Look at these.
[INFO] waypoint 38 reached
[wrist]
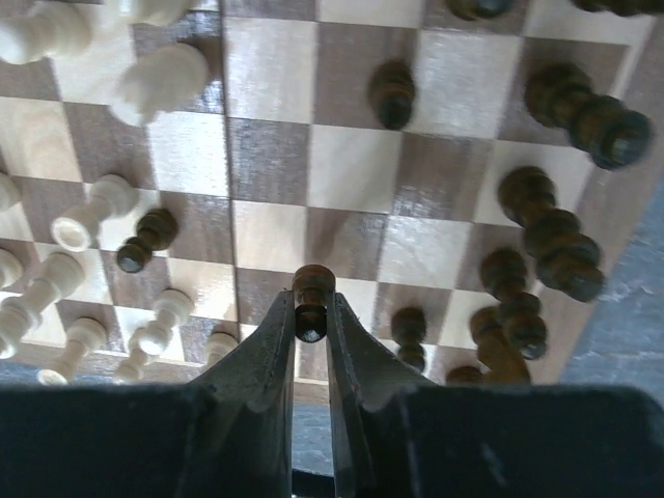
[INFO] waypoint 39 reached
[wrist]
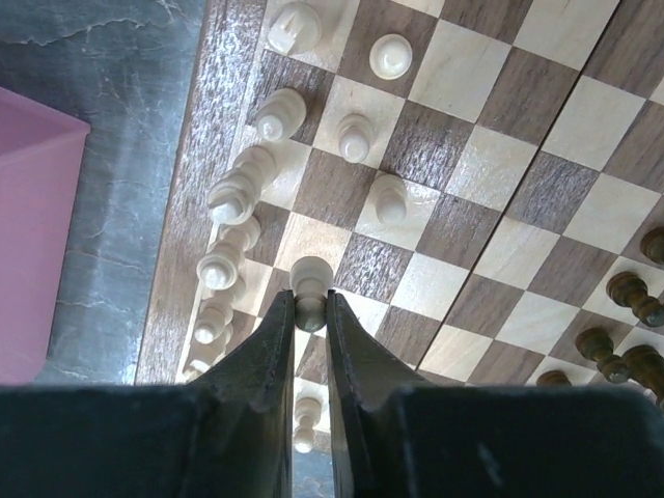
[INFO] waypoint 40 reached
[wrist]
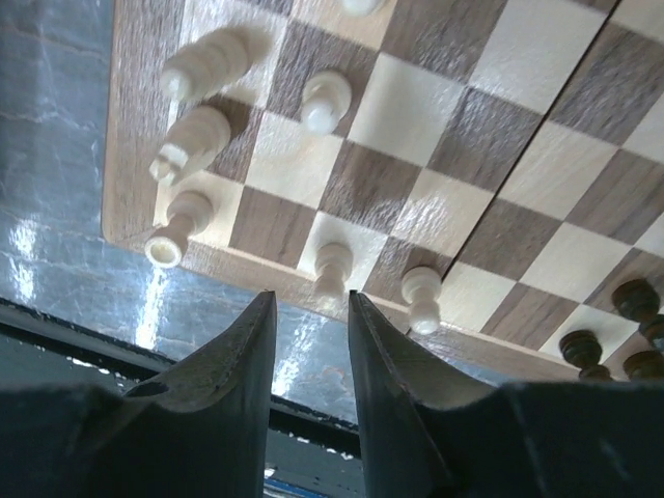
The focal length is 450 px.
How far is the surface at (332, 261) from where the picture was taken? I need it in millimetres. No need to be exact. 179
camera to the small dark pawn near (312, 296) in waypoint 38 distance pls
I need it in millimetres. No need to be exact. 141
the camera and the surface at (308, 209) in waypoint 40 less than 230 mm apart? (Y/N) Y
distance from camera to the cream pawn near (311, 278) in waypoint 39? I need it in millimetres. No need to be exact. 153
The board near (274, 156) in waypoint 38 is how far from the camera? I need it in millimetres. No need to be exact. 155
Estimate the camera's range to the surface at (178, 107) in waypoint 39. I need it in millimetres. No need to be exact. 209
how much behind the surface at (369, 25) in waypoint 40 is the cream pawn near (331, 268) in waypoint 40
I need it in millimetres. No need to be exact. 38
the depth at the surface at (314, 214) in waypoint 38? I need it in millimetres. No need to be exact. 165
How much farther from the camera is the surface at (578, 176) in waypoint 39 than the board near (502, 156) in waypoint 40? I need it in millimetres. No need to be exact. 34
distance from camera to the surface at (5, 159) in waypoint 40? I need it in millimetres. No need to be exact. 203
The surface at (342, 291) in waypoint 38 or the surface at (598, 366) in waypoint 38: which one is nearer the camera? surface at (342, 291) in waypoint 38
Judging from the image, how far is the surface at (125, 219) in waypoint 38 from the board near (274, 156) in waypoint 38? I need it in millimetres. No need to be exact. 68
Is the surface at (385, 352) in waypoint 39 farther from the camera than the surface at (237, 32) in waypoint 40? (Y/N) N
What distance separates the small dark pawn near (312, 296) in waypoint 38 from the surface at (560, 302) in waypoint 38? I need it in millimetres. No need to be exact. 104
